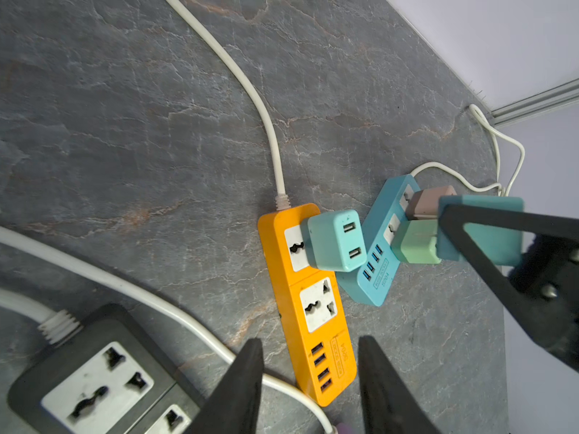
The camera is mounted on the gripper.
Prompt: What planar move lines the claw up with the light-teal plug at column 332, row 231, no forward motion?
Response: Right: 2.0 centimeters, then up: 0.1 centimeters

Prompt: how far is the orange power strip at column 305, row 286 in front of gripper along the direction its pointing
Response: ~9.5 centimeters

Prompt: If the jaws kept going straight ahead, would they pass within 3 centimeters of the orange power strip at column 305, row 286?
Response: No

